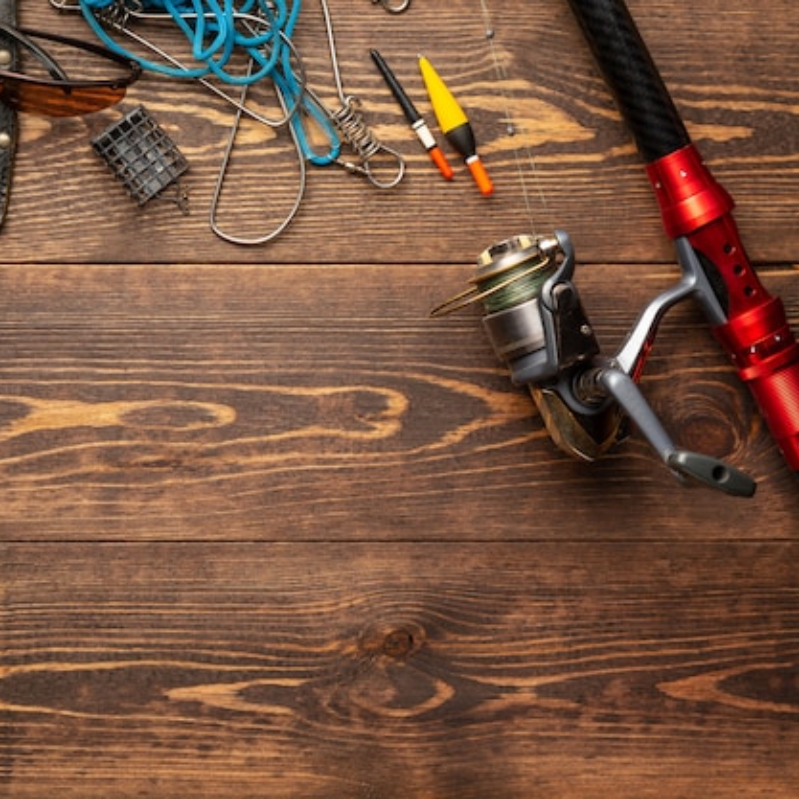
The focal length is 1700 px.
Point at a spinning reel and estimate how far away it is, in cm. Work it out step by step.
Position in the image: (577, 357)
Opposite edges: (481, 253), (750, 495)
Apparent span = sqrt((750 - 481)^2 + (495 - 253)^2) = 362 px
Real span ≈ 15.3 cm
Distance = focal length * real span / apparent span = 1700 * 15.3 / 362 = 71.9 cm
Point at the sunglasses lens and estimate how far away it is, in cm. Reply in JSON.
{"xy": [58, 98], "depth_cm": 74.3}
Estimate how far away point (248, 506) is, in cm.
76.5
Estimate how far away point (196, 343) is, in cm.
76.8
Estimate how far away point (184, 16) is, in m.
0.760
